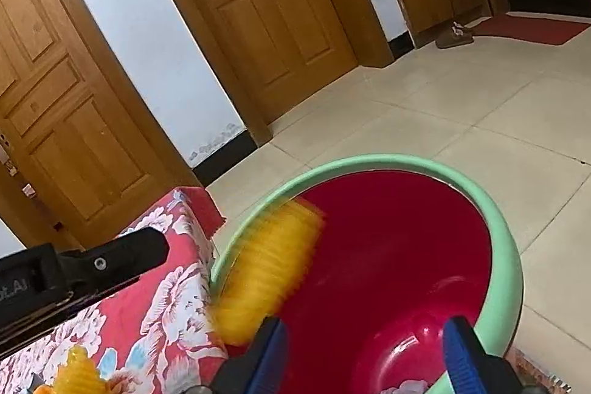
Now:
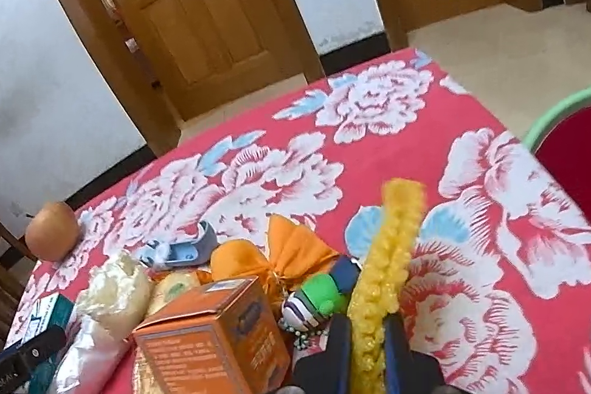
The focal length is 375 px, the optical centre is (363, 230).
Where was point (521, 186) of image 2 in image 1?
[181, 315]
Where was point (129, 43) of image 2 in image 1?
[26, 189]
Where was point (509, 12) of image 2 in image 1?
[364, 73]
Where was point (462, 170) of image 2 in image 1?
[156, 309]
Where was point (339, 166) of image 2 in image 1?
[104, 318]
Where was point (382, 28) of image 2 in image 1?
[243, 127]
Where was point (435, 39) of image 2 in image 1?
[297, 122]
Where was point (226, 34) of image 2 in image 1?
[108, 165]
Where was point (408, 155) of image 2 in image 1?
[136, 301]
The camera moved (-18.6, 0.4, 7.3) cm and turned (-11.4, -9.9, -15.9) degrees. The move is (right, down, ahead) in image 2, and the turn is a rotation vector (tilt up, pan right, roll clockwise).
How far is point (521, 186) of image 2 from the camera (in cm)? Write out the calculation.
Same point in image 1: (181, 315)
Lens distortion: too large to triangulate
Depth ~ 20.1 cm
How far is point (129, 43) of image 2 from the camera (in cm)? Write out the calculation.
Same point in image 1: (26, 189)
Lens distortion: too large to triangulate
Depth ~ 162.0 cm
